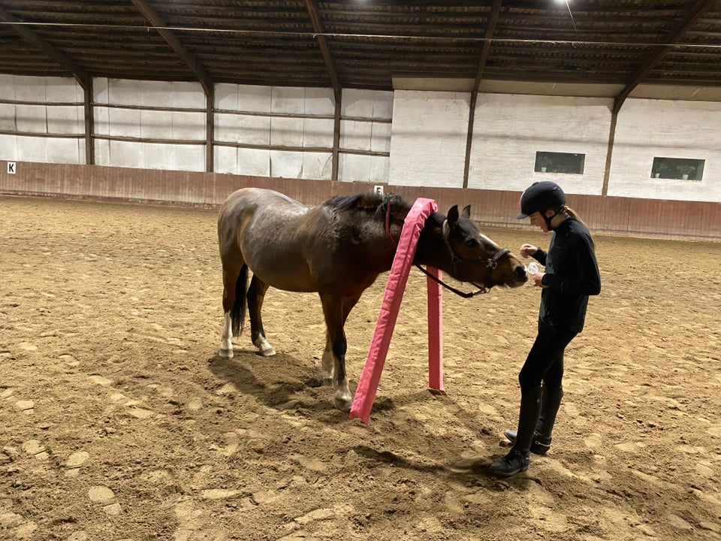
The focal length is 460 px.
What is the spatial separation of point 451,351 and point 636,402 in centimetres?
159

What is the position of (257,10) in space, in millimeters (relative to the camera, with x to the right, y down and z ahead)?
(-3064, -7777, 13633)

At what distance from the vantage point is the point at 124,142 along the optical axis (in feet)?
60.7

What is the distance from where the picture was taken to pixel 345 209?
338 cm

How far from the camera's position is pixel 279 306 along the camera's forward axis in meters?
5.84

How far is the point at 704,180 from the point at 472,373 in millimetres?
16857

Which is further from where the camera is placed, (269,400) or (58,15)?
(58,15)

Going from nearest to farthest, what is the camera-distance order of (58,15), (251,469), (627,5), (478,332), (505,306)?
(251,469) < (478,332) < (505,306) < (627,5) < (58,15)

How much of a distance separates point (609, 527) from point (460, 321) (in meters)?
3.41

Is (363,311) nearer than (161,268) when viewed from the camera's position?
Yes

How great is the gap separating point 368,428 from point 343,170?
1576 cm

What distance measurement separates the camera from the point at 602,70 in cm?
1516

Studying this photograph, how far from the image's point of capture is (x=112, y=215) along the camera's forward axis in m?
13.4

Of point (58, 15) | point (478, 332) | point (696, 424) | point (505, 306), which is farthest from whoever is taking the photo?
point (58, 15)

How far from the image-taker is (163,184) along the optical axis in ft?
56.7

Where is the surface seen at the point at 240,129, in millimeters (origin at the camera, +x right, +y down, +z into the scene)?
(-4751, -5585, 18094)

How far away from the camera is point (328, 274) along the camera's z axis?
3.28m

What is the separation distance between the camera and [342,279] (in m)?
3.26

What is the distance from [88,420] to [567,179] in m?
17.1

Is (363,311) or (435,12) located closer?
(363,311)

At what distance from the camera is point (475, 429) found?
308cm

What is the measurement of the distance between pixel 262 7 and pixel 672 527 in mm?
15079

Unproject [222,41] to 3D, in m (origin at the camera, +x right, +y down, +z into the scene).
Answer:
(-4.67, -7.75, 15.47)
